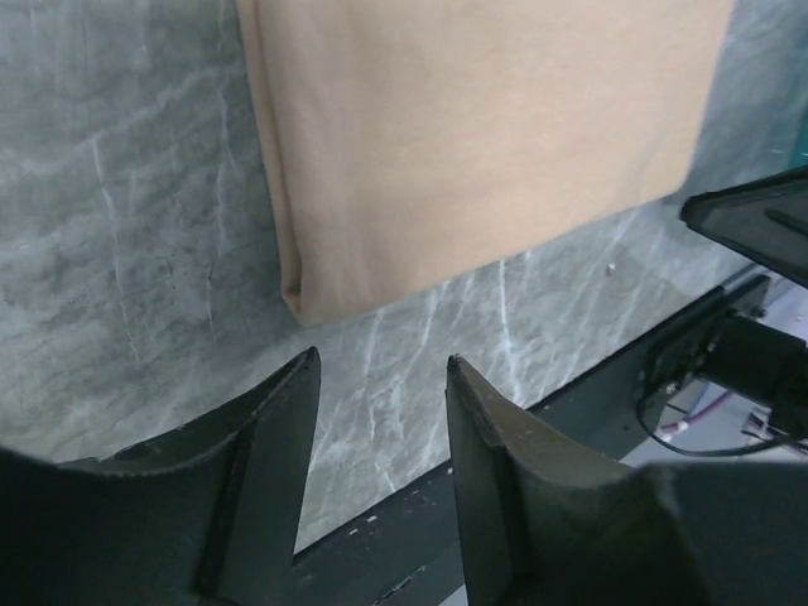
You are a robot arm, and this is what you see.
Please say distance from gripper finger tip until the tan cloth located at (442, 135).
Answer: 0.08 metres
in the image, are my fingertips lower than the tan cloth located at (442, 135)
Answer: yes
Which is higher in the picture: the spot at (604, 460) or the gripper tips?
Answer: the gripper tips
